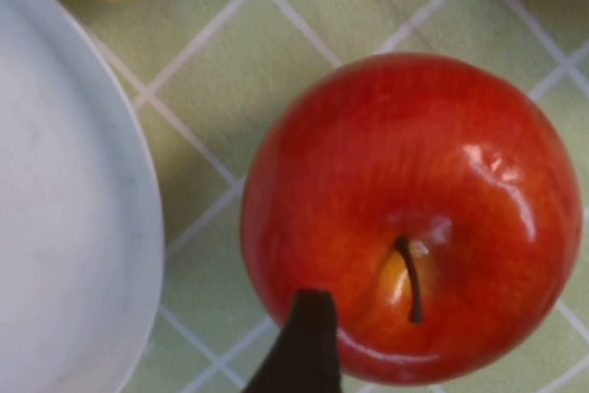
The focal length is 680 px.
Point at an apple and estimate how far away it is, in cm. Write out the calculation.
Location: (411, 190)
Opposite edges: (276, 121), (547, 312)
Apparent size = √((547 − 276)² + (312 − 121)²) = 332 px
Real size ≈ 7.3 cm
Distance from the camera = focal length × real size ÷ apparent size = 680 × 7.3 ÷ 332 = 15.0 cm
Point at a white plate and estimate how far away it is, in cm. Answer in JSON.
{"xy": [47, 224], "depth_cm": 21.5}
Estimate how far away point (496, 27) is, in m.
0.20
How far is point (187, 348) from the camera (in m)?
0.23
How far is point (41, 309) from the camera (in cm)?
22.3
